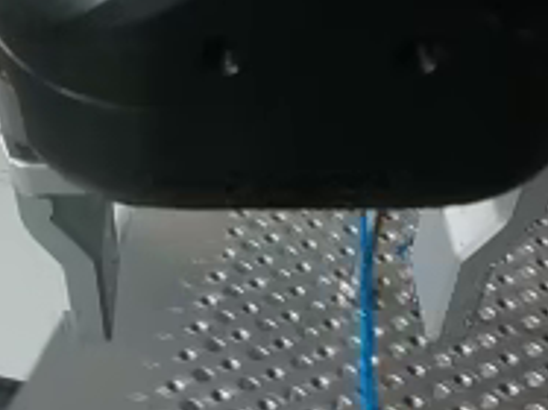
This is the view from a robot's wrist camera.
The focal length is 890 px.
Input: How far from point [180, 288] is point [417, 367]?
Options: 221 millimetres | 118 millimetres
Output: 118 millimetres
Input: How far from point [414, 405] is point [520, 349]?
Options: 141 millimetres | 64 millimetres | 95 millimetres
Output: 64 millimetres
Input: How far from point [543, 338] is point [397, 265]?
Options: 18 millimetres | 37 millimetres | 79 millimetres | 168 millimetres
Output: 79 millimetres
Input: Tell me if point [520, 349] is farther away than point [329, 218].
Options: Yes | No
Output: No
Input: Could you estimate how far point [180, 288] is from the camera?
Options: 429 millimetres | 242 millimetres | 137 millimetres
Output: 429 millimetres
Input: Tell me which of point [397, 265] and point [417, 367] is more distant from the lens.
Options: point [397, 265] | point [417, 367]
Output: point [397, 265]
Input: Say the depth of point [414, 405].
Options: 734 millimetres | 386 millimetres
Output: 386 millimetres
